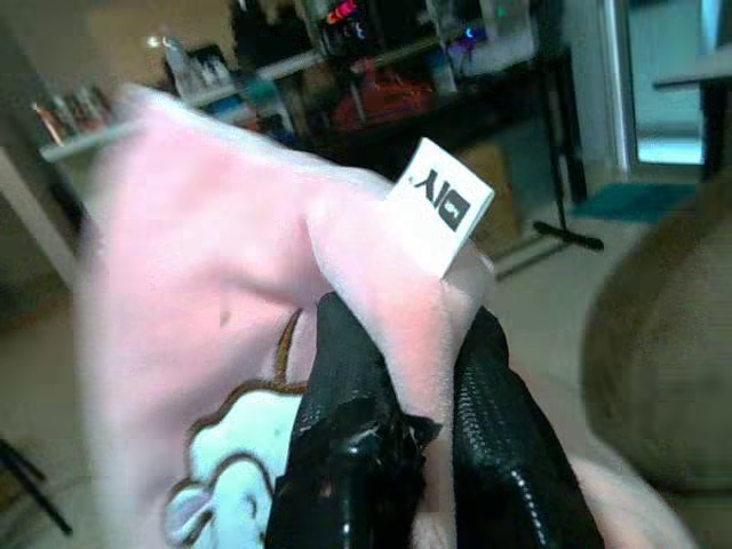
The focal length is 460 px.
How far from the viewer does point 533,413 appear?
0.06 metres

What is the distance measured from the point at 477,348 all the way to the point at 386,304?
0.01m

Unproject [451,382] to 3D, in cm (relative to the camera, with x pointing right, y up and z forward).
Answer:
(1.1, -1.5, 6.4)

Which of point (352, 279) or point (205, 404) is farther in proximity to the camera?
point (205, 404)

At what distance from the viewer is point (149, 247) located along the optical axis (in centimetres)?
13.8

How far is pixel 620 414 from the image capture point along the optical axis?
53.2 cm

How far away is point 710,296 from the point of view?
0.48m

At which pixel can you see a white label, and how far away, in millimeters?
(440, 206), 75 millimeters

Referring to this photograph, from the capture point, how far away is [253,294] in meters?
0.12

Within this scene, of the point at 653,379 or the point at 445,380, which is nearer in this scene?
the point at 445,380

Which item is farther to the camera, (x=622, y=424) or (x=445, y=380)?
(x=622, y=424)

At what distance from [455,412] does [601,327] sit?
54.7 centimetres

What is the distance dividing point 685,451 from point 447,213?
0.59 meters

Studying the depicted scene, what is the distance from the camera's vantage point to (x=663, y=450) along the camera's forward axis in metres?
0.52

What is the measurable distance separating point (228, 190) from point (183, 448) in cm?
7.2

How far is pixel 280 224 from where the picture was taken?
116 mm

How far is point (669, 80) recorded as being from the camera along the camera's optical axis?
32.71 inches

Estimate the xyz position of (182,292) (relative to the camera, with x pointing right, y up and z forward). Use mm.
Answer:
(-52, -5, 130)
